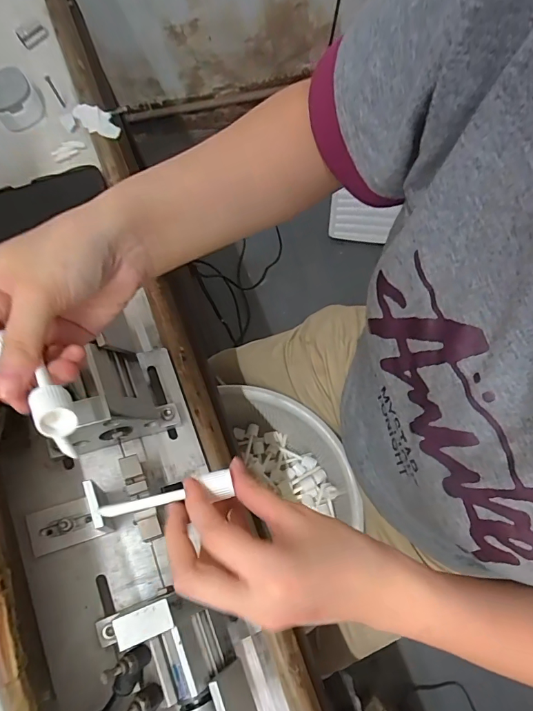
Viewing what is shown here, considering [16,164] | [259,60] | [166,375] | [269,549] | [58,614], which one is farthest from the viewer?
[259,60]

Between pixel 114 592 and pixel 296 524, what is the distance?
0.198 m

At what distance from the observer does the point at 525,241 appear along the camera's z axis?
7.38 inches

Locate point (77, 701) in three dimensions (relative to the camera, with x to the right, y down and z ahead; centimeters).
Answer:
(-14.2, 26.3, 26.2)

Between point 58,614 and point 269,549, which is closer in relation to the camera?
point 269,549

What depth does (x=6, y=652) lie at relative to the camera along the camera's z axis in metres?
0.208

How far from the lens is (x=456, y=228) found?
221mm

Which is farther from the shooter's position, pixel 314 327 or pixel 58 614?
pixel 314 327

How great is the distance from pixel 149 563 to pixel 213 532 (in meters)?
0.164

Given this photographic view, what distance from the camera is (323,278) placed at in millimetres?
1336

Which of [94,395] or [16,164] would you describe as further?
[16,164]

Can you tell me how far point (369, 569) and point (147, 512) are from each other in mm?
194

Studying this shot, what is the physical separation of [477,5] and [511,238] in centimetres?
8.9

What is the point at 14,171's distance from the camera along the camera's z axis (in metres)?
0.536

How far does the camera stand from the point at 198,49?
146.7 centimetres

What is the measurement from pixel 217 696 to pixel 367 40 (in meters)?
0.414

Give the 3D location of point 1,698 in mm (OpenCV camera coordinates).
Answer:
(-145, 189, 193)

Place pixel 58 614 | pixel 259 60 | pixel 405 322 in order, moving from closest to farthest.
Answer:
pixel 405 322, pixel 58 614, pixel 259 60

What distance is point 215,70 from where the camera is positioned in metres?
1.427

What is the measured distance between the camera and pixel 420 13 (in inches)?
9.10

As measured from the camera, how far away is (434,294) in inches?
9.35

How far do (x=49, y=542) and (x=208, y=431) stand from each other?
0.526ft

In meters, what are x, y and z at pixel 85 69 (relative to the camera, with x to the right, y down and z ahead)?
(-0.219, -0.335, 0.603)
